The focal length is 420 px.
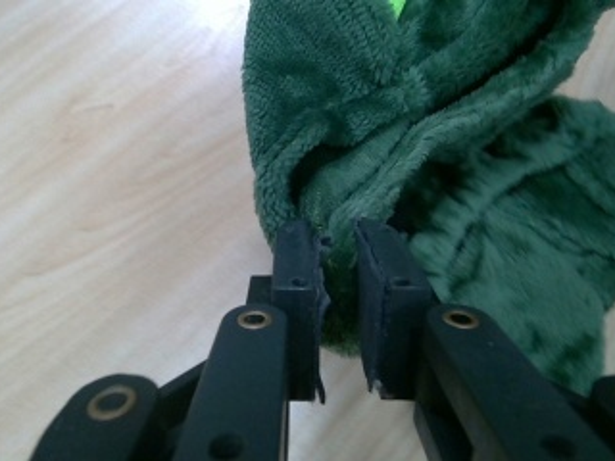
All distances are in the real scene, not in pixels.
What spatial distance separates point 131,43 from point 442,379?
256mm

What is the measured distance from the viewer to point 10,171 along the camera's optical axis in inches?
8.16

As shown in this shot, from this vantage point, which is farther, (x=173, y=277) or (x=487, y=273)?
(x=173, y=277)

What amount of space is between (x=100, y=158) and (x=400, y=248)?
0.18 m

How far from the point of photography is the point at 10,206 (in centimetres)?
19.9

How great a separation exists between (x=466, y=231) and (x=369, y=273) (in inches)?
3.12

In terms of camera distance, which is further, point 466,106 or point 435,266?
point 435,266

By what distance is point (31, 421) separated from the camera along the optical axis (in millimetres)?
158

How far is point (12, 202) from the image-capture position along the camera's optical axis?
0.655ft

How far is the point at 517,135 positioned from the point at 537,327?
8.2cm

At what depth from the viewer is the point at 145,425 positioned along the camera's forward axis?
0.05m

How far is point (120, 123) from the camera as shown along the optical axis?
8.54 inches

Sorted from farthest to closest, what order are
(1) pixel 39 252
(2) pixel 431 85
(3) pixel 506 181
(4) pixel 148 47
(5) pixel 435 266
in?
1. (4) pixel 148 47
2. (1) pixel 39 252
3. (3) pixel 506 181
4. (5) pixel 435 266
5. (2) pixel 431 85

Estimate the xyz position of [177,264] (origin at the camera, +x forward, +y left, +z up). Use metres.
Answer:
(0.183, 0.058, -0.015)

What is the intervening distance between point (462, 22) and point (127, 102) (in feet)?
0.60

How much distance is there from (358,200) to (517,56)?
6.1cm

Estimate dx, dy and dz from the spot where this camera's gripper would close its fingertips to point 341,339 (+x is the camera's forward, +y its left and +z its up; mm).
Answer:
(-9, -3, -20)

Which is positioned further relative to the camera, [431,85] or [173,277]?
[173,277]

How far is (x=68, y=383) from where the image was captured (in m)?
0.16

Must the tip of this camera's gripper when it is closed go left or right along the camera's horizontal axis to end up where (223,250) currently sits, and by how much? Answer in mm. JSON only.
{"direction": "left", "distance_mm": 42}

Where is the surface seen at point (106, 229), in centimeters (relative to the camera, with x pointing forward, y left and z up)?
(19.1, 9.4, 0.0)

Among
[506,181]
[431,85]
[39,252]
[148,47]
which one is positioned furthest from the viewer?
[148,47]

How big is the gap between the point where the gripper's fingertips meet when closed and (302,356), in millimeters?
39

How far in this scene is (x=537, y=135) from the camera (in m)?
0.17

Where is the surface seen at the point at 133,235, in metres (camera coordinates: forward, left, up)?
(0.190, 0.081, -0.002)

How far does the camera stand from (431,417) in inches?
2.78

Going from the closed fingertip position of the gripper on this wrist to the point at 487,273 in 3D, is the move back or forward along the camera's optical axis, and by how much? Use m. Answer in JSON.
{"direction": "forward", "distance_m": 0.029}
